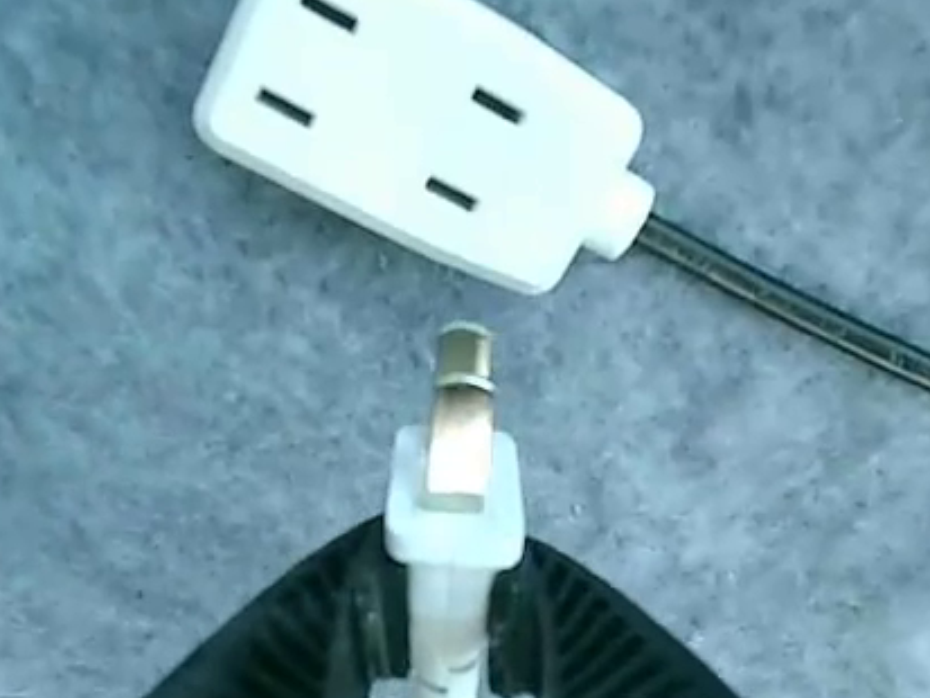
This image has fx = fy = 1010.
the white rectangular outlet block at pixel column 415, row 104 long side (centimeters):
5.6
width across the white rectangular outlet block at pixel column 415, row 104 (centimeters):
2.9
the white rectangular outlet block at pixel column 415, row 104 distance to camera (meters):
0.118
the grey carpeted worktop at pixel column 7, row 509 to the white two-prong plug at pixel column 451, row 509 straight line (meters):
0.084
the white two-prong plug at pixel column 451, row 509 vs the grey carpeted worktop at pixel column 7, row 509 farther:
grey carpeted worktop
